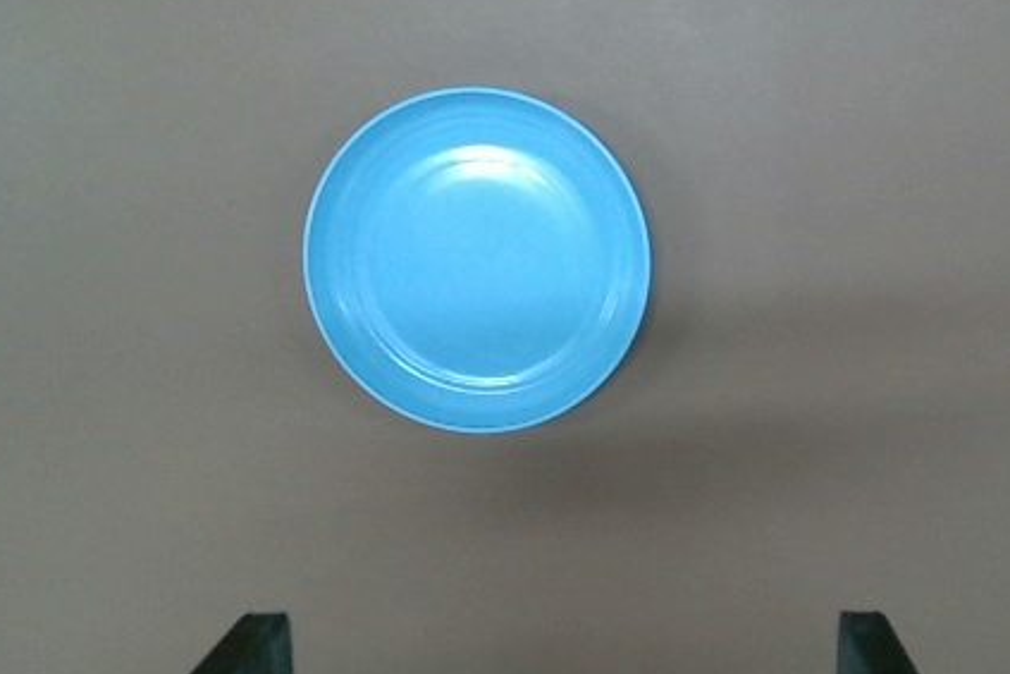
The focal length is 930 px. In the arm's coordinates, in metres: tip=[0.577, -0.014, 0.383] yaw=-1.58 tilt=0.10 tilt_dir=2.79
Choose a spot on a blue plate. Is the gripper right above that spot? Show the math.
Blue plate: at (478, 261)
Where the gripper would land: (629, 273)
Error right in the picture ≈ -0.089 m
Error up in the picture ≈ 0.006 m
Picture right, in the arm's axes = (cos(yaw), sin(yaw)) = (cos(-1.58), sin(-1.58)) = (-0.009, -1.000)
Picture up, in the arm's axes = (-sin(yaw), cos(yaw)) = (1.000, -0.009)
Move = error right · picture right + error up · picture up = -0.089 · (-0.009, -1.000) + 0.006 · (1.000, -0.009) = (0.007, 0.089) m
Target = tip + move = (0.577, -0.014) + (0.007, 0.089) = (0.584, 0.075) m
Length of the move = √(0.007² + 0.089²) = 0.089 m
Lined up (within 0.02 m)? 0.089 ≥ 0.02, so no
